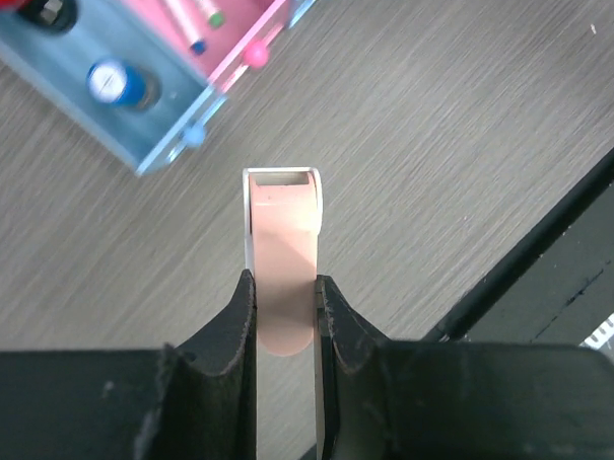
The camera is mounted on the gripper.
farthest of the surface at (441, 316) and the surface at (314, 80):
The surface at (441, 316).
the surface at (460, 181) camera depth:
0.36 meters.
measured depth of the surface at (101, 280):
0.35 meters.
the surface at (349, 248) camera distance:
0.37 meters.
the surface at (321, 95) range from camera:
0.33 meters.
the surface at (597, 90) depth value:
0.36 meters.
